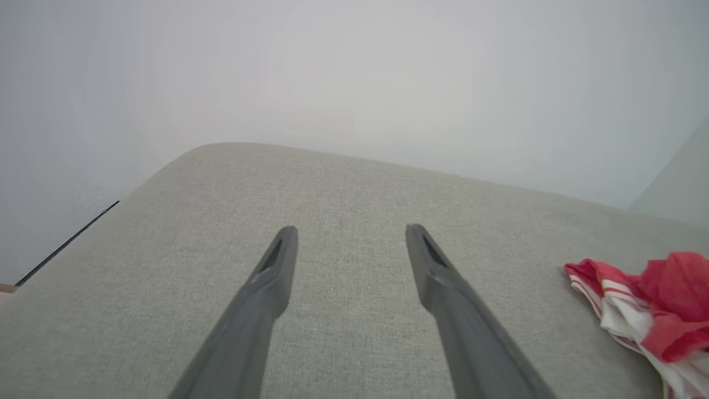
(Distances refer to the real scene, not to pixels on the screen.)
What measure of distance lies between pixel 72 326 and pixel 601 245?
0.52 meters

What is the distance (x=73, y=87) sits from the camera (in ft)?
1.65

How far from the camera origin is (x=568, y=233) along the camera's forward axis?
0.34m

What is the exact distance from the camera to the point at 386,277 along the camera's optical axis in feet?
0.82

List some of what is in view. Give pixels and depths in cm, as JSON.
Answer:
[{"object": "garment", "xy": [648, 308], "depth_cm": 22.4}]

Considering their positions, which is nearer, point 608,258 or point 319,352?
point 319,352

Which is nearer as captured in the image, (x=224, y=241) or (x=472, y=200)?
(x=224, y=241)

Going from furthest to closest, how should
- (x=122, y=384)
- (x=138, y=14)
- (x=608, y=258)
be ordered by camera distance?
(x=138, y=14), (x=608, y=258), (x=122, y=384)

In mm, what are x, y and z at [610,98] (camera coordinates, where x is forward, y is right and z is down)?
(526, 525, -184)

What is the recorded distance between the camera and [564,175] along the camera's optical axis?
2.029ft

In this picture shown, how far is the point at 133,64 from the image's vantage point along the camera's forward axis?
487 mm

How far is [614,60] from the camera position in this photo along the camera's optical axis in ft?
1.60

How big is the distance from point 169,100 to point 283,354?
54.2 centimetres

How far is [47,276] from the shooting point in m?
0.20

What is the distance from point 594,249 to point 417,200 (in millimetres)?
220

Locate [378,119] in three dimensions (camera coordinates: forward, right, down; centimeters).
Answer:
(55.4, 5.6, -14.2)

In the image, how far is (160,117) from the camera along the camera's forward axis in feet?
1.78

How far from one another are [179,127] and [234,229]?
0.41 m
